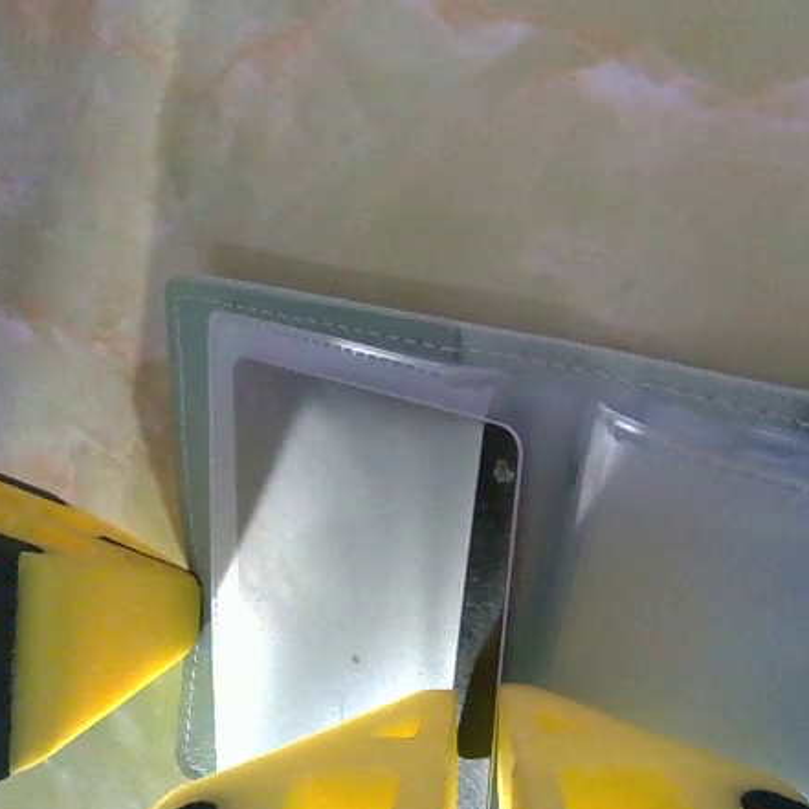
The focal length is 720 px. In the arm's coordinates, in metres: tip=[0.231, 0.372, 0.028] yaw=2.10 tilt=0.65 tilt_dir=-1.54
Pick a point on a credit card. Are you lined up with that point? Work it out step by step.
Credit card: at (490, 551)
Going straight down, the gripper lands at: (496, 705)
Offset right in the picture ≈ -0.002 m
Offset up in the picture ≈ 0.021 m
Picture right, in the arm's axes = (cos(yaw), sin(yaw)) = (cos(2.10), sin(2.10)) = (-0.505, 0.863)
Picture up, in the arm's axes = (-sin(yaw), cos(yaw)) = (-0.863, -0.505)
Move = offset right × picture right + offset up × picture up = -0.002 × (-0.505, 0.863) + 0.021 × (-0.863, -0.505) = (-0.017, -0.012) m
Target = tip + move = (0.231, 0.372) + (-0.017, -0.012) = (0.214, 0.360) m
Distance to move = √((-0.017)² + (-0.012)²) = 0.021 m
Lined up (within 0.02 m)? 0.021 ≥ 0.02, so no
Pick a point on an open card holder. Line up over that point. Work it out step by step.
Open card holder: at (753, 551)
Going straight down, the gripper lands at: (496, 705)
Offset right in the picture ≈ 0.031 m
Offset up in the picture ≈ 0.025 m
Picture right, in the arm's axes = (cos(yaw), sin(yaw)) = (cos(2.10), sin(2.10)) = (-0.505, 0.863)
Picture up, in the arm's axes = (-sin(yaw), cos(yaw)) = (-0.863, -0.505)
Move = offset right × picture right + offset up × picture up = 0.031 × (-0.505, 0.863) + 0.025 × (-0.863, -0.505) = (-0.037, 0.014) m
Target = tip + move = (0.231, 0.372) + (-0.037, 0.014) = (0.194, 0.386) m
Distance to move = √((-0.037)² + 0.014²) = 0.040 m
Lined up to begin with (within 0.02 m)? 0.040 ≥ 0.02, so no
